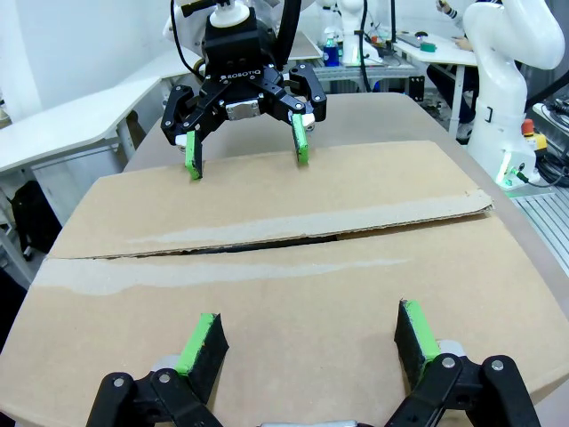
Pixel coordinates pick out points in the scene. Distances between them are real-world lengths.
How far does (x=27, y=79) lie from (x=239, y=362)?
5.745 ft

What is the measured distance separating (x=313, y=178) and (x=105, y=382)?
0.208 m

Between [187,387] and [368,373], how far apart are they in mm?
81

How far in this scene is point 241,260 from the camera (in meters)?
0.195

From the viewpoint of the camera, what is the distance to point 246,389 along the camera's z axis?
127 millimetres

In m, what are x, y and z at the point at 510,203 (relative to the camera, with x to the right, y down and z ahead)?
(0.310, -0.021, 0.365)

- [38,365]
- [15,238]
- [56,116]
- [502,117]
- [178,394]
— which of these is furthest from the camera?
[15,238]

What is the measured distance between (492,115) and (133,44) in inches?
99.20

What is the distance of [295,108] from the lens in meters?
0.271

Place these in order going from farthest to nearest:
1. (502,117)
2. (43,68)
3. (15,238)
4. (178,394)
(15,238), (43,68), (502,117), (178,394)

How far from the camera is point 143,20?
217.8cm

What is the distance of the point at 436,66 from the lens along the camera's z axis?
1.690 meters

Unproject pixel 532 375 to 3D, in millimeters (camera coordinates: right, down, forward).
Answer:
(121, 77, 109)

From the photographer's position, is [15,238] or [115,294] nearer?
[115,294]

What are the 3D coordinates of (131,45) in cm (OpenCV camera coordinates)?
(-118.7, -133.4, 204.5)

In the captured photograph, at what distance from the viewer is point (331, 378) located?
0.128 m

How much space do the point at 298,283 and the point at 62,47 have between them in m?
1.948

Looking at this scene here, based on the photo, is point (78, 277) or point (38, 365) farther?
point (78, 277)

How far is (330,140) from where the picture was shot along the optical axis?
519mm

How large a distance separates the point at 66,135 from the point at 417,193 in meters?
0.881

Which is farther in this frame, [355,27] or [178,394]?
[355,27]

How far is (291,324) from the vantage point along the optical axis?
15.3 cm

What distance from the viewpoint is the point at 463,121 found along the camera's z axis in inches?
70.76
